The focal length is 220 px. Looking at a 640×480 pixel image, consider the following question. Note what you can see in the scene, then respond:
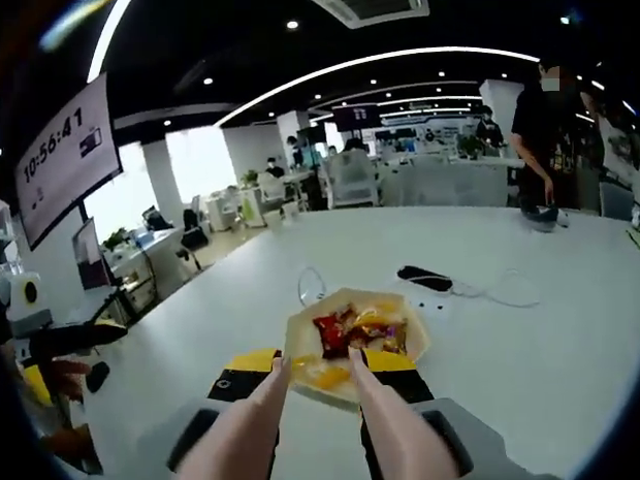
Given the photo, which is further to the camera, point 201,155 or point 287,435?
point 201,155

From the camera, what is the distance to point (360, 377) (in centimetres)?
7.9

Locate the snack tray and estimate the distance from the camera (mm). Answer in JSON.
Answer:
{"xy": [415, 339], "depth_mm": 254}

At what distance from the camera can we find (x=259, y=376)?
7.0cm

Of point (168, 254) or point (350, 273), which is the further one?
point (168, 254)

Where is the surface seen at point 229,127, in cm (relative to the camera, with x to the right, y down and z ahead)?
(-247.6, -312.4, 509.7)

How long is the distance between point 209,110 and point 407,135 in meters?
5.127

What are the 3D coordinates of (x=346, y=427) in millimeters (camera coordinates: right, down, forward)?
(30, 212, 179)

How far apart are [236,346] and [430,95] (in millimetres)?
6931

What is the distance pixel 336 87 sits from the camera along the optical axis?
447.3 centimetres

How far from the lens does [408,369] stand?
0.256 feet

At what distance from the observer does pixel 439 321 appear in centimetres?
29.4

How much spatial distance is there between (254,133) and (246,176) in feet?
8.518

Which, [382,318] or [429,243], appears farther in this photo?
[429,243]

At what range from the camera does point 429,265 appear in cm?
44.2

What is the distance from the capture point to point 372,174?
1.982 metres

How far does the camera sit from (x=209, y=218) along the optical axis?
4.522m

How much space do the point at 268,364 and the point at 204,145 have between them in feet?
19.297
